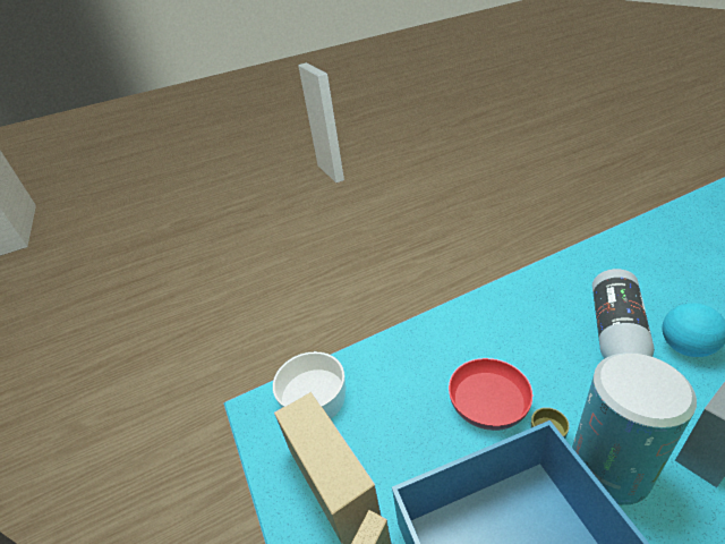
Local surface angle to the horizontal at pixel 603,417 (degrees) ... 90 degrees
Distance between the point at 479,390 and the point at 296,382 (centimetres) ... 20.3 cm
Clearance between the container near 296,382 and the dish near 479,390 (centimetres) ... 10.9 cm
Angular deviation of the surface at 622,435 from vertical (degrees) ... 0 degrees
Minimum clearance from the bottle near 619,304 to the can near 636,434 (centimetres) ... 4.6 cm
